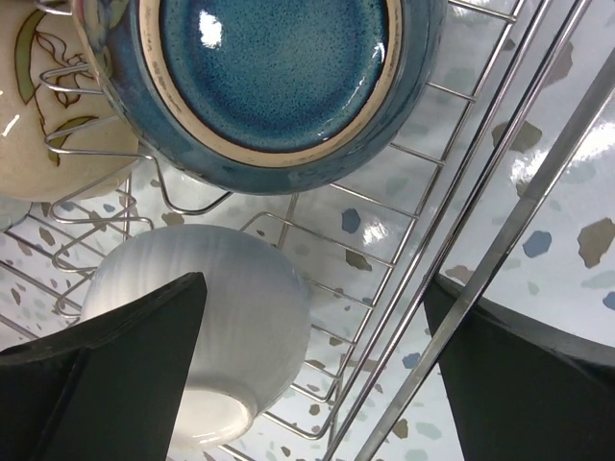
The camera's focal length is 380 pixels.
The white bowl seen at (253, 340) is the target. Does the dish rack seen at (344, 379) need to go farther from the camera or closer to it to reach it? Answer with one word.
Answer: closer
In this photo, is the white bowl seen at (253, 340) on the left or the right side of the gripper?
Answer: left
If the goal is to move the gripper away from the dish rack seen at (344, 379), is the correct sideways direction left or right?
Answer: left
